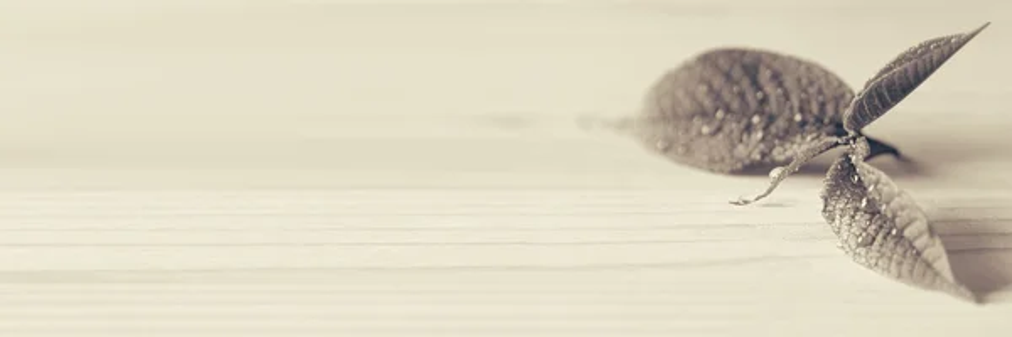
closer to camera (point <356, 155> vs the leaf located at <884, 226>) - The leaf located at <884, 226>.
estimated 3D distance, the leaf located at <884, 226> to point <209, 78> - 153 mm.
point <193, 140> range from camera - 328 mm.
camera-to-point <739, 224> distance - 294 mm.
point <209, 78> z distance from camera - 350 mm.
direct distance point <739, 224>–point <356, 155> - 79 mm.
